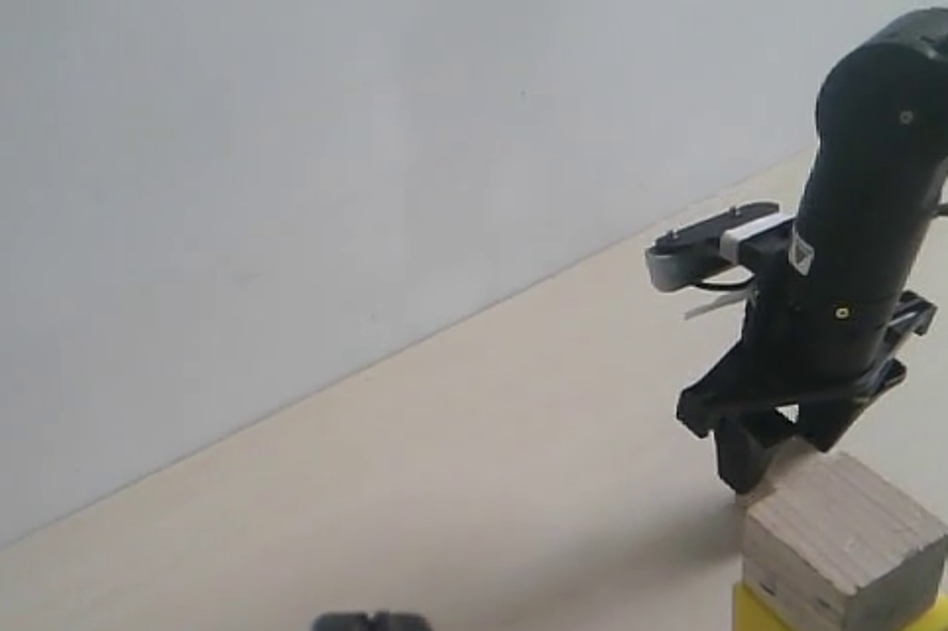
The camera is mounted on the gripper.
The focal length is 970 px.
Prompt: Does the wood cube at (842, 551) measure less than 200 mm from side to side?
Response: Yes

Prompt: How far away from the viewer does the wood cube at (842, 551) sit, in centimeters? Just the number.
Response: 35.0

